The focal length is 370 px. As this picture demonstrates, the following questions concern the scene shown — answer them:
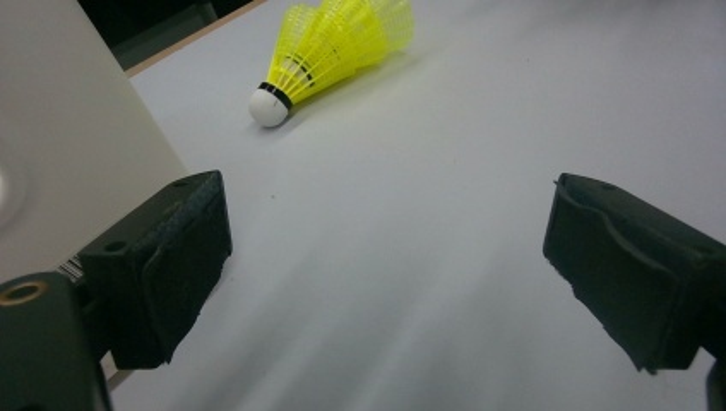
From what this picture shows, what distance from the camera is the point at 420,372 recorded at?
5.14 inches

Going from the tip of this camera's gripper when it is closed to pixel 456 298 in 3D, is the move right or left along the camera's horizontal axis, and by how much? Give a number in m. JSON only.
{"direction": "right", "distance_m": 0.032}

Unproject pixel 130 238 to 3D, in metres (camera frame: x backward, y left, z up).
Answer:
(-0.066, 0.042, -0.006)

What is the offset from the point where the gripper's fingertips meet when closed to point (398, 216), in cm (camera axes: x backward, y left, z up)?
(-7.6, -1.3, -1.0)

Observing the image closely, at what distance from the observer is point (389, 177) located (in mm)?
205

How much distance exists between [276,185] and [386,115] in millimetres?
87

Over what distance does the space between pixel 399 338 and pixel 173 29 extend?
190.4cm

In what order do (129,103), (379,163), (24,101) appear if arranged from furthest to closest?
1. (379,163)
2. (129,103)
3. (24,101)

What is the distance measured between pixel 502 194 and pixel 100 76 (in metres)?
0.17

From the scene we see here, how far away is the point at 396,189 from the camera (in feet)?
0.65

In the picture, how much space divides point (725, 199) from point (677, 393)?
0.303ft

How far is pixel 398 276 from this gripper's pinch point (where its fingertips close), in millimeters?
64

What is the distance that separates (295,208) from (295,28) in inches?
5.35

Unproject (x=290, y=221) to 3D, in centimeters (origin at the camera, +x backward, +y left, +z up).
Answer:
(-19.6, 3.8, -0.8)

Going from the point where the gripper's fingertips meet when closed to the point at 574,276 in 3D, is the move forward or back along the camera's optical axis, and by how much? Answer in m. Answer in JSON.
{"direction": "back", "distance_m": 0.022}

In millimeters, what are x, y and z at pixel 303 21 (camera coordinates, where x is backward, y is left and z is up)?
(-256, 41, 128)

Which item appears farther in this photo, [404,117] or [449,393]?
[404,117]

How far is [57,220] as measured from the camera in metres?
0.11

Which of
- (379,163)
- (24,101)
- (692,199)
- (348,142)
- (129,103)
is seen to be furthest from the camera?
(348,142)

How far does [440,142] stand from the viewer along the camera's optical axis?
21.7cm

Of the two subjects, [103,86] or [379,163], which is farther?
[379,163]

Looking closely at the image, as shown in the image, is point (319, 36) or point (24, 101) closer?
point (24, 101)

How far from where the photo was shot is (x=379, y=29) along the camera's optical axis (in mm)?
270

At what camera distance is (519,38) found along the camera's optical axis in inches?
11.27

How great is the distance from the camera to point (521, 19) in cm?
30.9

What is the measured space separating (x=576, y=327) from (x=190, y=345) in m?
0.15

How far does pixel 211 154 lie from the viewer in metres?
0.26
